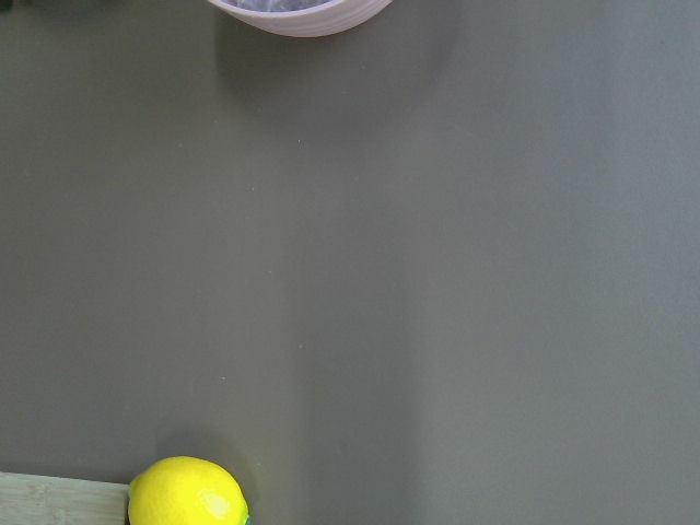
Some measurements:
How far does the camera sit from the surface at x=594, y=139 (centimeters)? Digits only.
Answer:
36.1
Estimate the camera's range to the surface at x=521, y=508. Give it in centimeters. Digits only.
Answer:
36.3
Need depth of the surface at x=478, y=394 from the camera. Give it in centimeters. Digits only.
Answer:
37.3
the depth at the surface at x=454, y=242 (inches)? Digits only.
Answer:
15.0
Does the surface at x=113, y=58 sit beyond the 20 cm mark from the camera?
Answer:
Yep
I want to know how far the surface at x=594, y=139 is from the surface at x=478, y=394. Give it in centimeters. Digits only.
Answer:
20.2
